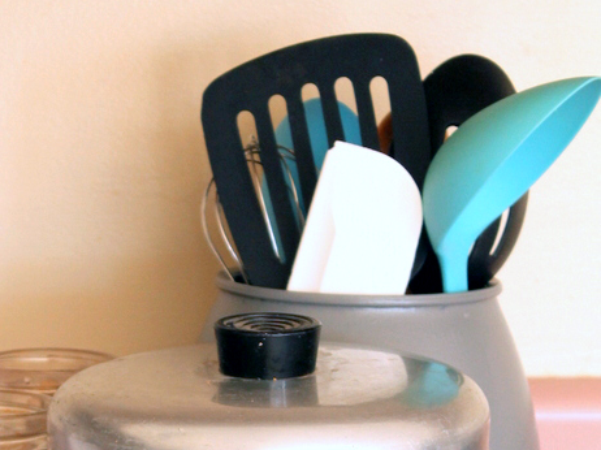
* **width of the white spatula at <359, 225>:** 2.5in
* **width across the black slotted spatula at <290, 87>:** 4.4in
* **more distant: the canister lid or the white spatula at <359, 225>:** the white spatula
